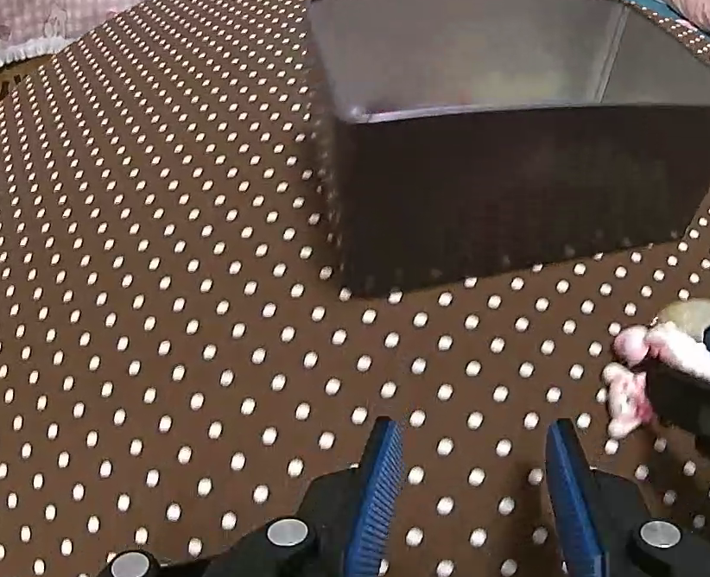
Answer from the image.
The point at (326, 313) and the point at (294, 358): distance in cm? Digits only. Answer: 1.9
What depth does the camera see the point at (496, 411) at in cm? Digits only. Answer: 14.5
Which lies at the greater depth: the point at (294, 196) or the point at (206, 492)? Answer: point at (294, 196)
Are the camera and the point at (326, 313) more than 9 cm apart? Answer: yes
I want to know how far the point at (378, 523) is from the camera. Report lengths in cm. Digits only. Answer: 9.2
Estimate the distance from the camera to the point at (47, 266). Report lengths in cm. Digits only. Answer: 19.0
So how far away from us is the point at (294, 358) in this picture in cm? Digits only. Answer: 16.0
